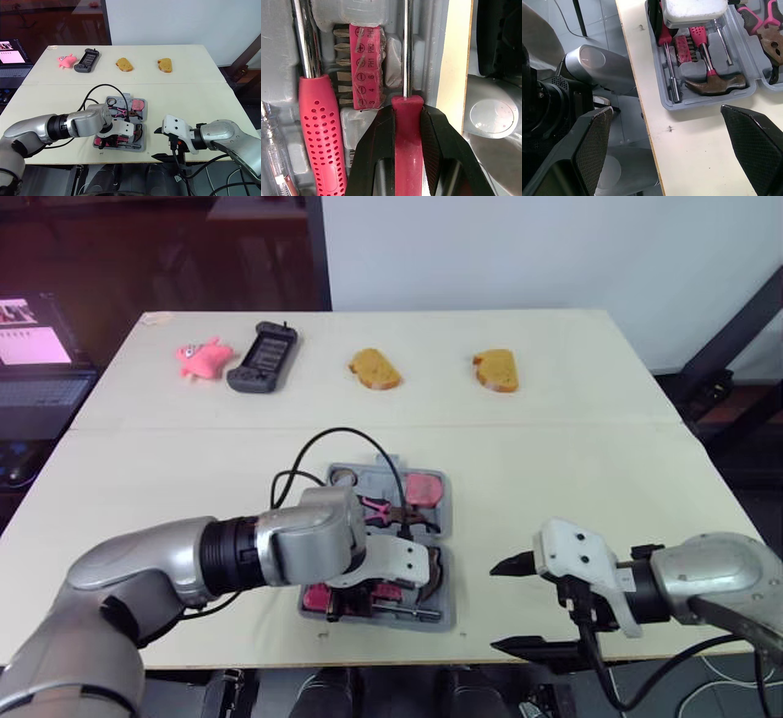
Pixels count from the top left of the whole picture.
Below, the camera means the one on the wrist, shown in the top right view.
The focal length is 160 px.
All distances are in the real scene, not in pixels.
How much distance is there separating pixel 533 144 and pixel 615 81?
0.670 ft

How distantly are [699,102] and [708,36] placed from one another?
0.10 meters

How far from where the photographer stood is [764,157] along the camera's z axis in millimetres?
64

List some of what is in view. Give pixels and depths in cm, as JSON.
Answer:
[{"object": "pink-handled pliers", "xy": [771, 40], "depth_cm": 21.1}, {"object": "dotted pink handle", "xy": [698, 35], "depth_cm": 23.3}, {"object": "grey plastic tool case", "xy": [701, 102], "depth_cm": 20.3}]

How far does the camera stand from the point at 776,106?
19.7cm

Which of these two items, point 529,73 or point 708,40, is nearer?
point 529,73

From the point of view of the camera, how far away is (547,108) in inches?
9.22

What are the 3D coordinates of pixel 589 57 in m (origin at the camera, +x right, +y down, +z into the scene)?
(-0.140, -0.085, 0.349)

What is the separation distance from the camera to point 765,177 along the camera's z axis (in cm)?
6.4

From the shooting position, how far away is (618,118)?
3.380 ft

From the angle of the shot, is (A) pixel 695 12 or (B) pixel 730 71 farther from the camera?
(B) pixel 730 71

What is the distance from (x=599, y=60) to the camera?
1.186 ft

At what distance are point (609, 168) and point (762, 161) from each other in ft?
0.91

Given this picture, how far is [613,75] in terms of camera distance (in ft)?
1.24

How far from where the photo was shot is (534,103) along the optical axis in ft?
0.71

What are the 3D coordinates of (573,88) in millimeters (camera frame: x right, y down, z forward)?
(-146, -16, 289)

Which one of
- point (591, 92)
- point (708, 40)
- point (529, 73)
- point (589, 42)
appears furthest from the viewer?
point (589, 42)

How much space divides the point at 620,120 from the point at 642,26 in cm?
81.4
